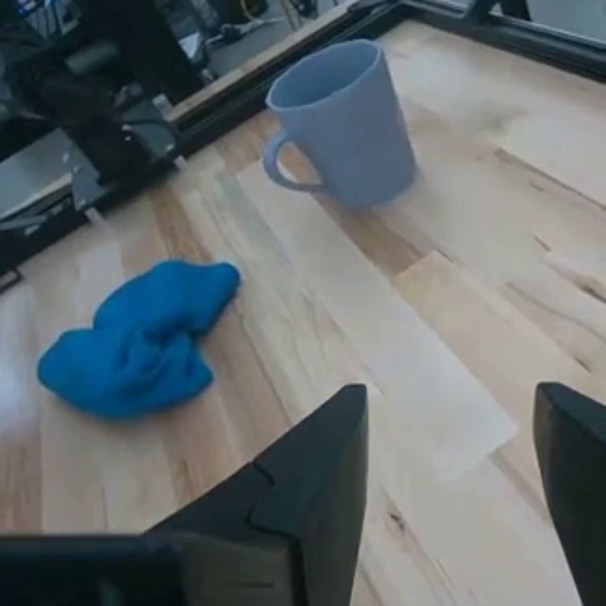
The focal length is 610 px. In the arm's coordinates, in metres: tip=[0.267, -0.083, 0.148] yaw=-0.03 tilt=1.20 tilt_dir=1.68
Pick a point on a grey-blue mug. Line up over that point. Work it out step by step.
Grey-blue mug: pixel (367, 158)
Spot straight below the gripper: below the image
Gap right in the image: about -0.075 m
Gap up in the image: about 0.320 m
Image right, in the arm's axes = (cos(yaw), sin(yaw)) = (cos(-0.03), sin(-0.03)) = (1.000, -0.030)
Image up, in the arm's axes = (-sin(yaw), cos(yaw)) = (0.030, 1.000)
Move = gap right * image right + gap up * image up = -0.075 * (1.000, -0.030) + 0.320 * (0.030, 1.000) = (-0.065, 0.322) m
Target = tip + move = (0.267, -0.083) + (-0.065, 0.322) = (0.202, 0.239) m
Length of the move = sqrt((-0.065)^2 + 0.322^2) = 0.328 m
Lined up before moving (within 0.02 m)? 0.328 >= 0.02, so no
